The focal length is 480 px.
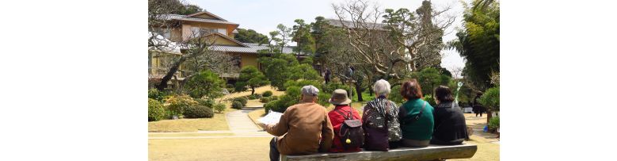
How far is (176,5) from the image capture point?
13.7 m

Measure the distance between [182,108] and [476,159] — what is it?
7.97 meters

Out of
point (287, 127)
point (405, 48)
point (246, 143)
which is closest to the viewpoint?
point (287, 127)

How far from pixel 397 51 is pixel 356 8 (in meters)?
2.11

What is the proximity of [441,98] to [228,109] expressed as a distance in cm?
1146

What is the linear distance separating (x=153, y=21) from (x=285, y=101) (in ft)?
13.9

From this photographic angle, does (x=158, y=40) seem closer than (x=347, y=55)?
Yes

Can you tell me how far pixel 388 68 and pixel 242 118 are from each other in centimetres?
578

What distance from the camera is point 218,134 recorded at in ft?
28.2

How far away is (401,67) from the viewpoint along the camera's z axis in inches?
645

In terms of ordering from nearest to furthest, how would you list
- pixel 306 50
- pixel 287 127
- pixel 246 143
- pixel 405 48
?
pixel 287 127
pixel 246 143
pixel 405 48
pixel 306 50

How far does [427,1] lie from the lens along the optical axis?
15.3m

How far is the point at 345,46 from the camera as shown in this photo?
17462mm

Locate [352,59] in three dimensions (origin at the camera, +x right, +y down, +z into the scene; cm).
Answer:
(160, -77, 1712)

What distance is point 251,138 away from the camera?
25.3 feet

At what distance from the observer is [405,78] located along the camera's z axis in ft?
48.9

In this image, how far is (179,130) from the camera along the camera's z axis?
9118 millimetres

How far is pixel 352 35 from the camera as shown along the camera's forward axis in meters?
16.4

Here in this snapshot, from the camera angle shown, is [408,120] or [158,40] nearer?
[408,120]

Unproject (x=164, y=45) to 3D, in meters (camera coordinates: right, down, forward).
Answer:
(-3.89, -0.94, 13.00)

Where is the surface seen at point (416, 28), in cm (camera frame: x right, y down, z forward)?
(366, -178, 1609)

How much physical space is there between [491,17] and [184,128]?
7.57 metres
